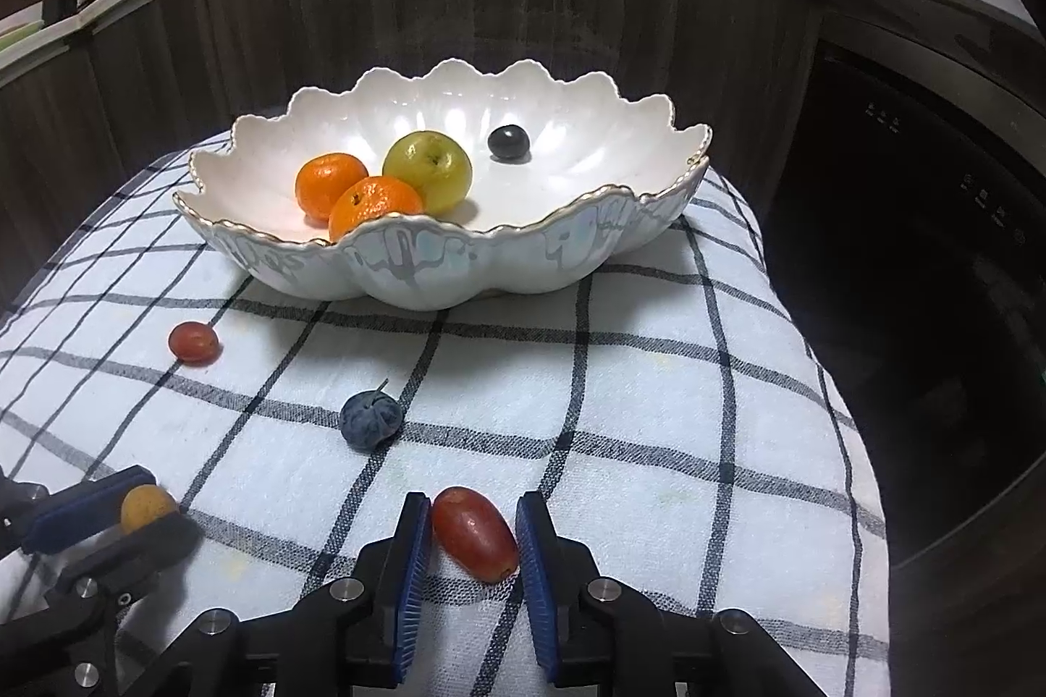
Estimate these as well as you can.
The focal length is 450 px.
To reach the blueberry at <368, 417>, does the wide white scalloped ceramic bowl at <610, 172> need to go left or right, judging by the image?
left
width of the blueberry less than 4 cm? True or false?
true
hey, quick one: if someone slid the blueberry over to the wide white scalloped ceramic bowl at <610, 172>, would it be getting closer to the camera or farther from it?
farther
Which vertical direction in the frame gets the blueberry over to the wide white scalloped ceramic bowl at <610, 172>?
up
